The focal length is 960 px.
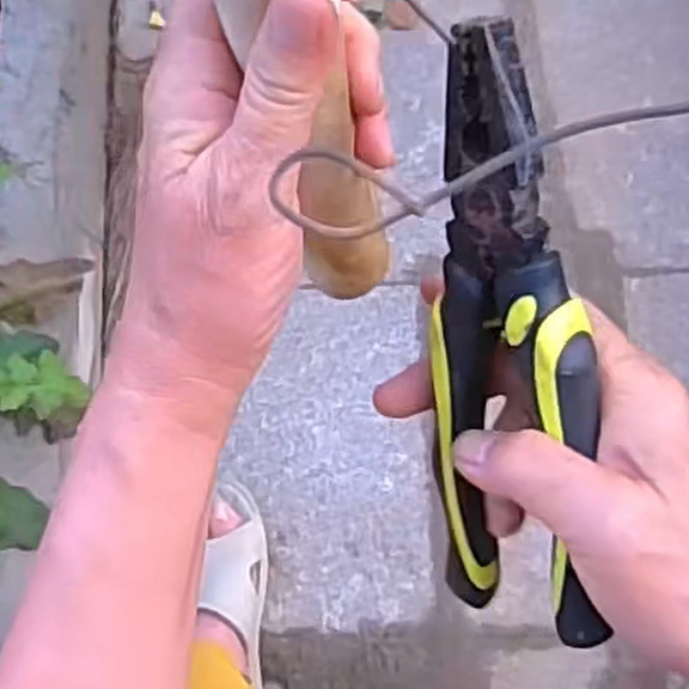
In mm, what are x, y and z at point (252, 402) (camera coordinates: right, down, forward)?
(-81, 52, 846)

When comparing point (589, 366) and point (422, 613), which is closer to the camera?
point (589, 366)

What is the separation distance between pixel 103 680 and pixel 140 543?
4.0 cm

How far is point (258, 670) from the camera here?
0.778m

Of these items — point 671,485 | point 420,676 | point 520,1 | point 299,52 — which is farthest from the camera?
point 520,1

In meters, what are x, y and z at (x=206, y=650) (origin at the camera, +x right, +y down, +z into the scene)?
(-0.087, 0.193, 0.597)

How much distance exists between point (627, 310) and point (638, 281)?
2.7 cm

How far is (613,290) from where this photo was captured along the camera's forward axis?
83.1cm

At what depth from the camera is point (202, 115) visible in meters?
0.256

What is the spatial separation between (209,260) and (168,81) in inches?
2.00

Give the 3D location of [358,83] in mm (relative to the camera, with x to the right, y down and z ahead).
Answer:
(4, -77, 286)

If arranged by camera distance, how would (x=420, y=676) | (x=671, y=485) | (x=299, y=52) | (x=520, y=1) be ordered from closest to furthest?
(x=299, y=52) < (x=671, y=485) < (x=420, y=676) < (x=520, y=1)

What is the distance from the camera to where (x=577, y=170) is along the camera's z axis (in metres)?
0.851

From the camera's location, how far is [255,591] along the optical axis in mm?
783

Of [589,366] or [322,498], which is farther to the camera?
[322,498]

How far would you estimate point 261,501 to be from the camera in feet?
2.700

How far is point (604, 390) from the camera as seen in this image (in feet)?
0.932

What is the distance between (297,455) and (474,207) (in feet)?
1.902

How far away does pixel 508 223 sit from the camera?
0.268m

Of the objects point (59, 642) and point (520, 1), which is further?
point (520, 1)

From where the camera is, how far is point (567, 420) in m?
0.280

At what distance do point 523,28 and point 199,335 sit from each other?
2.360 feet

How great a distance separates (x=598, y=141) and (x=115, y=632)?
27.54 inches
